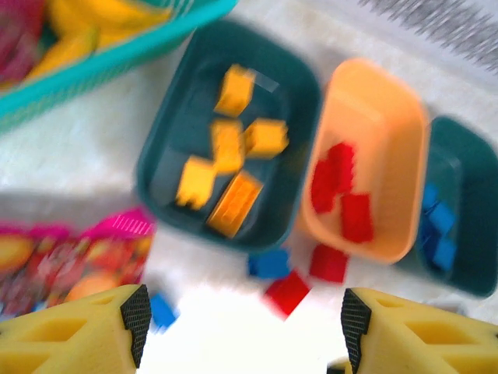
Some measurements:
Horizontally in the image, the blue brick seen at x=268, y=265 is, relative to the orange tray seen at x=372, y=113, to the left.
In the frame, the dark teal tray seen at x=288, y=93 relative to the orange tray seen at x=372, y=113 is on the left.
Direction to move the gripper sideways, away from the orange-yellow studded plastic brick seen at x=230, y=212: right.
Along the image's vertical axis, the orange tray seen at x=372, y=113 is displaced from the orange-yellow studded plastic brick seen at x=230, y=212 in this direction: up.
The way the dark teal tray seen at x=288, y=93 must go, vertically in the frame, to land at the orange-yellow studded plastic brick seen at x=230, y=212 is down.
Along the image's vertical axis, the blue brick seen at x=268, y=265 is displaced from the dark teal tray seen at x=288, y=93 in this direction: down.
